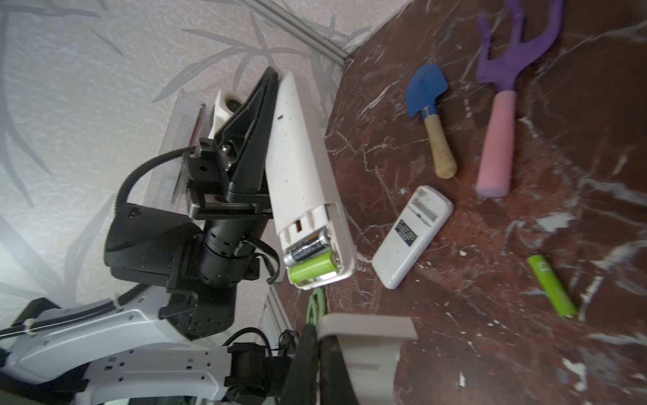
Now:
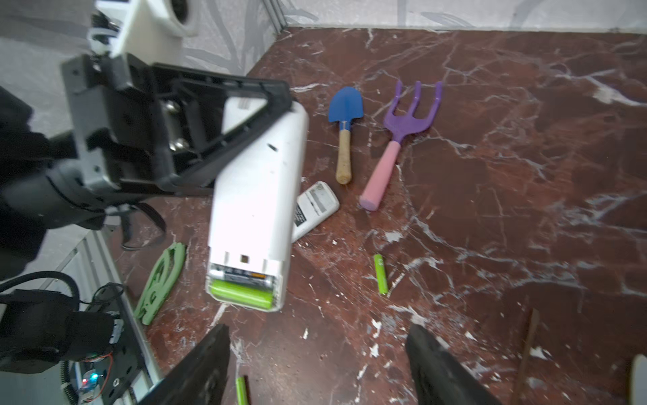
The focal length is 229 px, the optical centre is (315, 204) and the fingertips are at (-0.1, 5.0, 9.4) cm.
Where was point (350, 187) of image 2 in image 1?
[461, 178]
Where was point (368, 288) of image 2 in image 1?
[538, 309]
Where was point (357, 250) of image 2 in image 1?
[499, 256]
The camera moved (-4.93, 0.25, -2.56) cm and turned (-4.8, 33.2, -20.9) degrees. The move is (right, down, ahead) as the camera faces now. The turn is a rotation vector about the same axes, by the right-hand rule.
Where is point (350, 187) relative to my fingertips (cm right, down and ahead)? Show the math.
Match in image 1: (461, 178)
Lens distortion: small
Corrected for the turn = (461, 178) rotated by (4.8, -33.2, 20.9) degrees = (318, 188)
Parallax in x = 318 - 350 = -32 px
Pixels from centre = 318 - 315 = 3 px
Depth = (focal length × move right - pixels from centre × move ahead) / parallax = (229 × (-4.93) - 3 × (-2.56)) / (-32) = (-1128.97 - (-7.68)) / (-32) = -1121.29 / (-32) = 35.0 cm
Right of the camera ≈ 5.4 cm
Down from the camera ≈ -2.3 cm
From the fingertips = (right, down, depth) - fingertips = (5.4, -2.3, 35.0) - (-0.1, 5.0, 9.4) = (5.5, -7.3, 25.6) cm
Between the fingers? no
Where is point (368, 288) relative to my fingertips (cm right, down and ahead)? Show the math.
Match in image 1: (538, 309)
Lens distortion: small
Corrected for the turn = (538, 309) rotated by (4.8, -33.2, 20.9) degrees = (327, 297)
Parallax in x = 327 - 368 = -41 px
Pixels from centre = 327 - 315 = 12 px
Depth = (focal length × move right - pixels from centre × move ahead) / parallax = (229 × (-4.93) - 12 × (-2.56)) / (-41) = (-1128.97 - (-30.72)) / (-41) = -1098.25 / (-41) = 26.8 cm
Right of the camera ≈ 6.3 cm
Down from the camera ≈ 9.3 cm
From the fingertips = (right, down, depth) - fingertips = (6.3, 9.3, 26.8) - (-0.1, 5.0, 9.4) = (6.4, 4.3, 17.4) cm
Between the fingers? no
